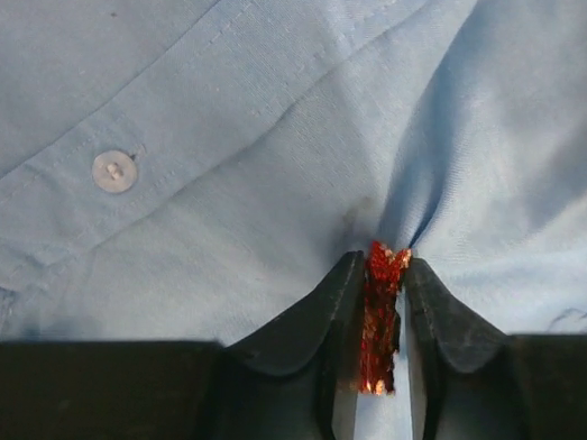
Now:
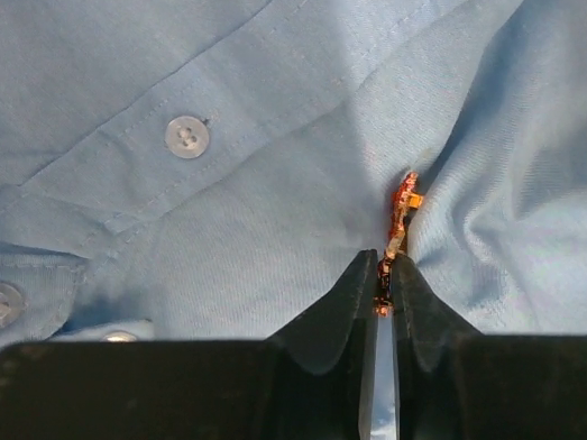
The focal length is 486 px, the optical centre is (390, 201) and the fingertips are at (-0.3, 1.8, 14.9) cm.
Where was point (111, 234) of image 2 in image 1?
[41, 265]
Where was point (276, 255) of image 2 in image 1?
[215, 291]
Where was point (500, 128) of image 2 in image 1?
[440, 174]
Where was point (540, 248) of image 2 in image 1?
[493, 288]
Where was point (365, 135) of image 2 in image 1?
[288, 172]
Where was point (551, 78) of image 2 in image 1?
[484, 120]
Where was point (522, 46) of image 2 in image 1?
[450, 91]
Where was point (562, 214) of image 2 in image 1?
[510, 251]
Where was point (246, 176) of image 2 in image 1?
[177, 212]
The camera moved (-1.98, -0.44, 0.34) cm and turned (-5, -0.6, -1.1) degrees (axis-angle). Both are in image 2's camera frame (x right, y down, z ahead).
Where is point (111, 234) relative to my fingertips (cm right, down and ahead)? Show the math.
Match in image 1: (41, 265)
Lens distortion: small
Without the rotation = (41, 265) rotated by (5, 0.6, 1.1) degrees = (50, 215)
Disparity in x = 50 - 111 = -61 px
Pixels from centre = 50 - 390 = -340 px
Depth = (focal length · move right - pixels from centre · move ahead) / disparity = (486 · (-1.98) - (-340) · 0.34) / (-61) = (-962.28 - (-115.6)) / (-61) = -846.68 / (-61) = 13.9 cm
Right of the camera = (x - centre x) · depth / focal length = (111 - 390) · 13.9 / 486 = -8.0 cm
Down from the camera = (y - centre y) · depth / focal length = (234 - 201) · 13.9 / 486 = 0.9 cm
Offset = (right, down, depth) - fingertips = (-8.0, 0.9, 13.9) - (-0.3, 1.8, 14.9) = (-7.7, -0.9, -1.0) cm
Would the fingertips close on that exact spot? no
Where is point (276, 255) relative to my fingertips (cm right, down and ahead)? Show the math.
Match in image 1: (215, 291)
Lens distortion: small
Without the rotation = (215, 291) rotated by (5, 0.6, 1.1) degrees = (222, 244)
Disparity in x = 222 - 276 = -54 px
Pixels from centre = 222 - 390 = -168 px
Depth = (focal length · move right - pixels from centre · move ahead) / disparity = (486 · (-1.98) - (-168) · 0.34) / (-54) = (-962.28 - (-57.12)) / (-54) = -905.16 / (-54) = 16.8 cm
Right of the camera = (x - centre x) · depth / focal length = (276 - 390) · 16.8 / 486 = -3.9 cm
Down from the camera = (y - centre y) · depth / focal length = (255 - 201) · 16.8 / 486 = 1.9 cm
Offset = (right, down, depth) - fingertips = (-3.9, 1.9, 16.8) - (-0.3, 1.8, 14.9) = (-3.6, 0.1, 1.9) cm
Would the fingertips close on that exact spot? maybe
